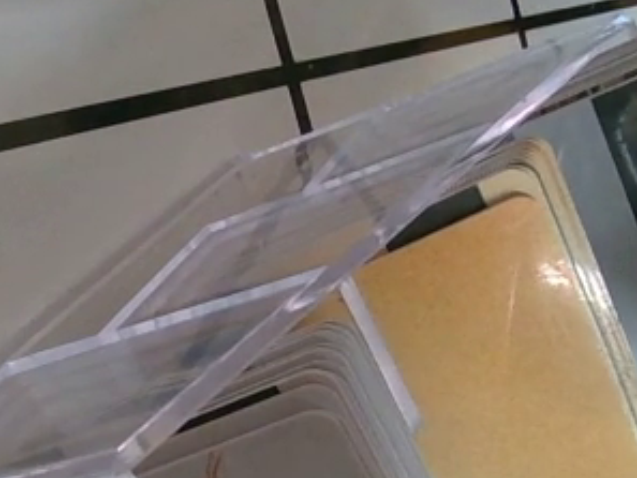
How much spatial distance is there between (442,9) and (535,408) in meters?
0.130

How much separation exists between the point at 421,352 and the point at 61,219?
58 mm

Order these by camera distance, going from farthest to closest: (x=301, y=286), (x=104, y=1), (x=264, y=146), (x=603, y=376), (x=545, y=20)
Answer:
(x=545, y=20) → (x=264, y=146) → (x=104, y=1) → (x=603, y=376) → (x=301, y=286)

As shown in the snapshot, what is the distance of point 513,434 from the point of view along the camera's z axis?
114 mm

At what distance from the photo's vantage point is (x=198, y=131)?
15.1 centimetres

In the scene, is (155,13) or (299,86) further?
(299,86)

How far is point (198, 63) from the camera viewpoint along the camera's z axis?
6.04 inches

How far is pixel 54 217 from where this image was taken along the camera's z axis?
0.126 m

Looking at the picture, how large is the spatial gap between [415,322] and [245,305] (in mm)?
24

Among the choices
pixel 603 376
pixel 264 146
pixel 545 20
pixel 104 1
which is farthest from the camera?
pixel 545 20

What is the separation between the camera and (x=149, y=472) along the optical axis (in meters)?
0.092

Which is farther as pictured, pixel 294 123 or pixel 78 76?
pixel 294 123

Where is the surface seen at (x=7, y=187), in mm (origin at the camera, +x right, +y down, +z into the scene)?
(-46, -8, 121)

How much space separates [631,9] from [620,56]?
0.206 meters

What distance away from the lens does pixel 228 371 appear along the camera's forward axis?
3.31 inches

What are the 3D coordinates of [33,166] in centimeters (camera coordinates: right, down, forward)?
(-4.3, -1.1, 12.4)

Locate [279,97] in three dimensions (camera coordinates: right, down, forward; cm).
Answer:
(-0.8, -2.8, 16.9)

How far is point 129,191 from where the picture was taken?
0.138m

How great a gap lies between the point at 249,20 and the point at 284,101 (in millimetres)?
17

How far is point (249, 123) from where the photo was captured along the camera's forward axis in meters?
0.161

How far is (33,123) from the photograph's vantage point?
4.94 inches

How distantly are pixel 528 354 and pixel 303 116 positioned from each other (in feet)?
0.260
